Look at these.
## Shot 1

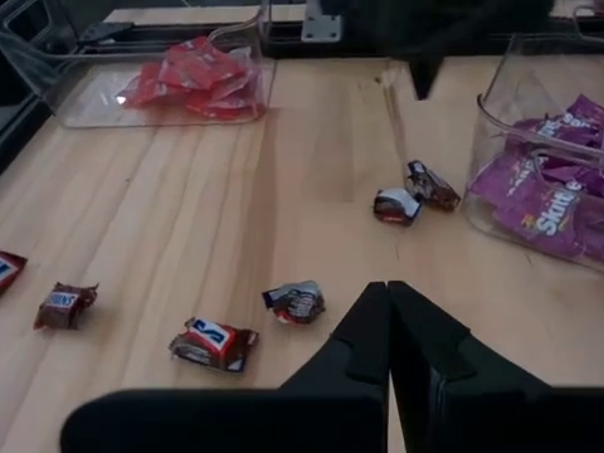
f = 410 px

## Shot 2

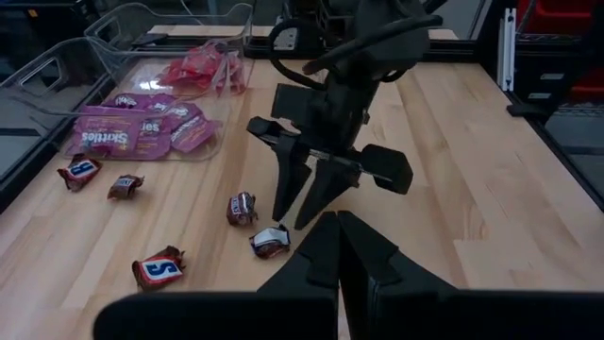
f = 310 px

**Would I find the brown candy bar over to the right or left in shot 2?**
left

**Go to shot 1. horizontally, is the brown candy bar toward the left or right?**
right

